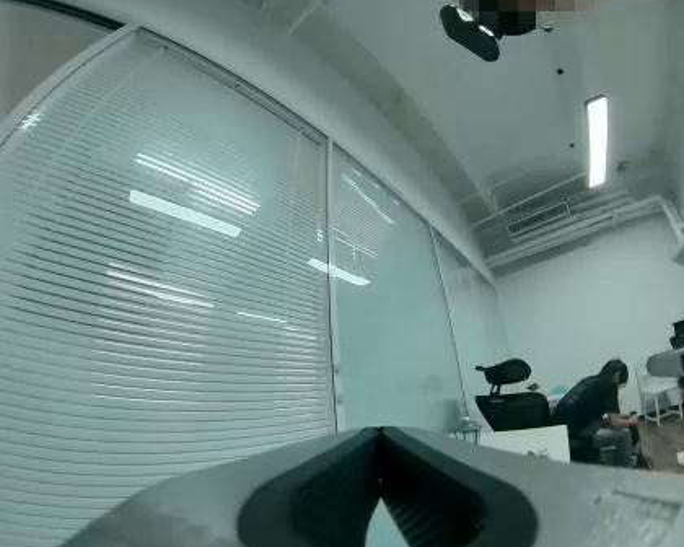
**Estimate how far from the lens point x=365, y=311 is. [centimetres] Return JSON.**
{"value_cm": 99.6}

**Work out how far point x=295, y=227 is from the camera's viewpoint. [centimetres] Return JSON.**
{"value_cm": 92.2}

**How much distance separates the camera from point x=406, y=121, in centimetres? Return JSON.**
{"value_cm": 222.2}

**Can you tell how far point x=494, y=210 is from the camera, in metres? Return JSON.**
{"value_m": 3.042}

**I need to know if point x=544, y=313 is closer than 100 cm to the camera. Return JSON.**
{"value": false}

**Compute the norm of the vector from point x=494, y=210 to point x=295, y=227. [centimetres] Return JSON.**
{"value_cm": 320.1}

